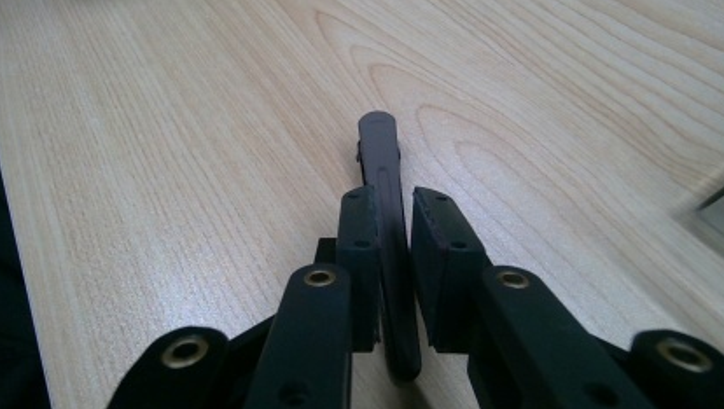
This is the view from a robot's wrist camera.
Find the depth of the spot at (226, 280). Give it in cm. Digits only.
11
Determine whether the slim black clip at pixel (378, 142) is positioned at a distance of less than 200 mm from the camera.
Yes.
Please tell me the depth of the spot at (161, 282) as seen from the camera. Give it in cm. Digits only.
11
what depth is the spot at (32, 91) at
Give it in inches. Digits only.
6
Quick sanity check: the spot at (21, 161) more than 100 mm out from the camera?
Yes.
